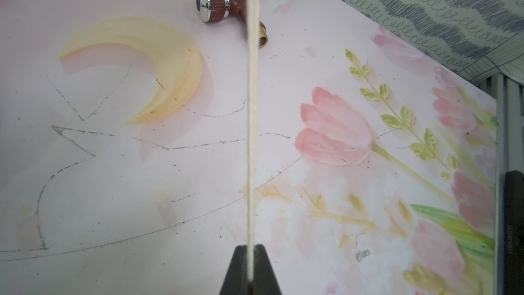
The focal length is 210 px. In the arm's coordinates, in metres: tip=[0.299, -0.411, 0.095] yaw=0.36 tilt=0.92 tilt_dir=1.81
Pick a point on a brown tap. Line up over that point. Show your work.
Brown tap: at (229, 2)
Spot straight below the gripper: (232, 251)
Gap right in the image ≈ -0.016 m
Gap up in the image ≈ 0.283 m
Image right, in the arm's axes = (cos(yaw), sin(yaw)) = (cos(0.36), sin(0.36)) = (0.936, 0.352)
Image up, in the arm's axes = (-sin(yaw), cos(yaw)) = (-0.352, 0.936)
Move = gap right × image right + gap up × image up = -0.016 × (0.936, 0.352) + 0.283 × (-0.352, 0.936) = (-0.115, 0.259) m
Goal = tip + move = (0.299, -0.411) + (-0.115, 0.259) = (0.184, -0.152) m
Length of the move = √((-0.115)² + 0.259²) = 0.283 m
Lined up already (within 0.02 m)? 0.283 ≥ 0.02, so no
